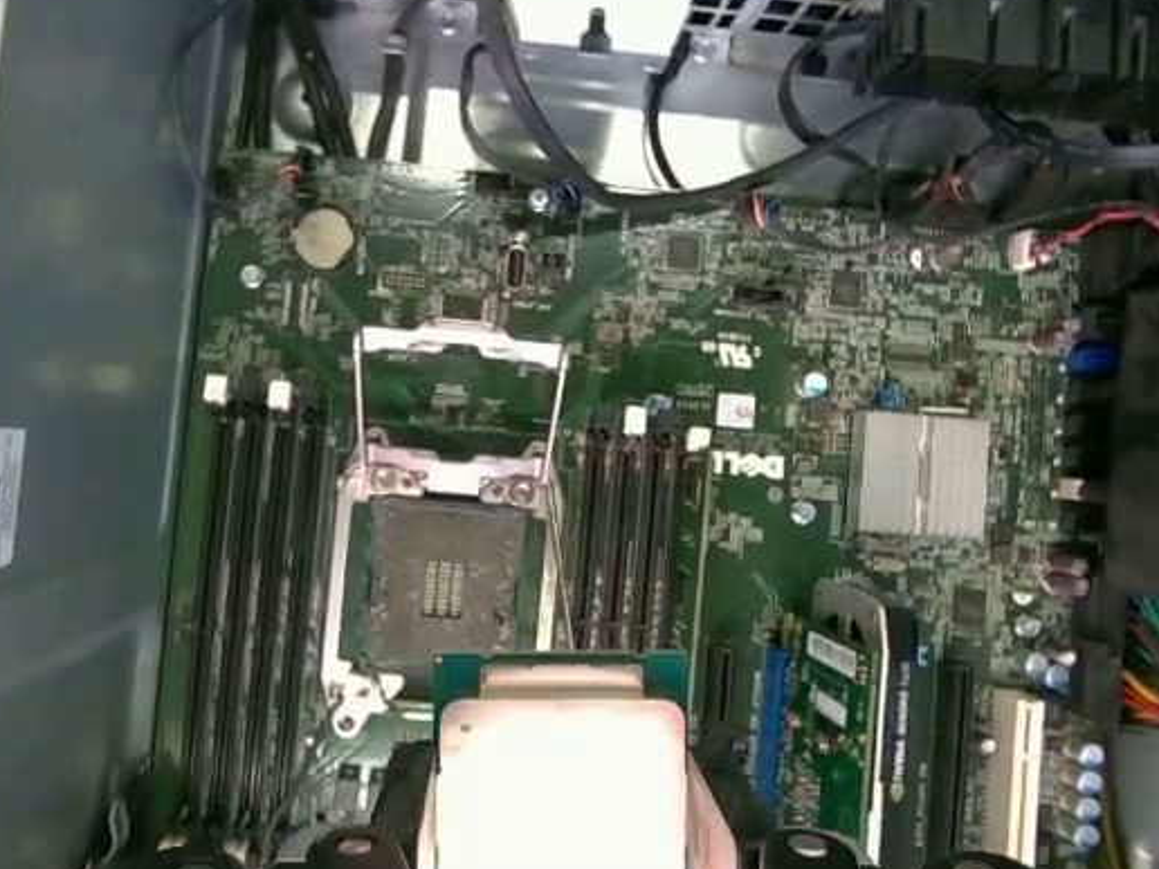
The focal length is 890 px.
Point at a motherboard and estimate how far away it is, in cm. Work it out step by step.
Pixel: (502, 418)
Endpoints: (180, 498), (1057, 544)
Size in the image = √((1057 - 180)² + (544 - 498)²) = 878 px
Actual size ≈ 30.4 cm
Distance = focal length · actual size / size in the image = 890 · 30.4 / 878 = 30.8 cm
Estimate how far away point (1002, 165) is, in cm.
30.7
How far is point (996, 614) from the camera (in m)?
0.309
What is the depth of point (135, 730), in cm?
28.9
